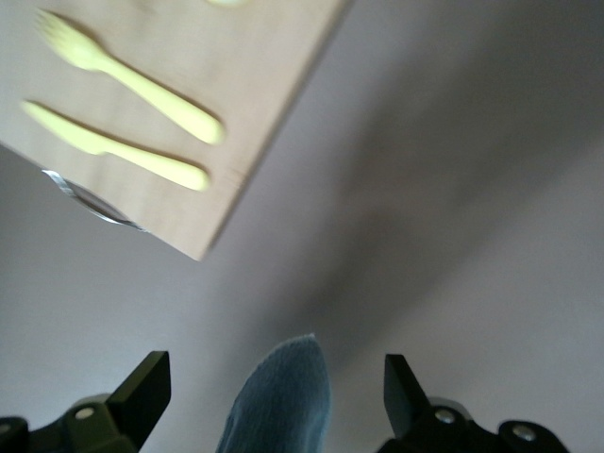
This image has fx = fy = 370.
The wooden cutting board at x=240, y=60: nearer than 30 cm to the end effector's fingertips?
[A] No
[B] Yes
B
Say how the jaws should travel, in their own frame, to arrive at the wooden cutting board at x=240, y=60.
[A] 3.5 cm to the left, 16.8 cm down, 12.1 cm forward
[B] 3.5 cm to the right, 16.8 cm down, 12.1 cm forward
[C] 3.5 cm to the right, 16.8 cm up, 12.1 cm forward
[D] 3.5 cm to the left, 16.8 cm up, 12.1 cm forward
D
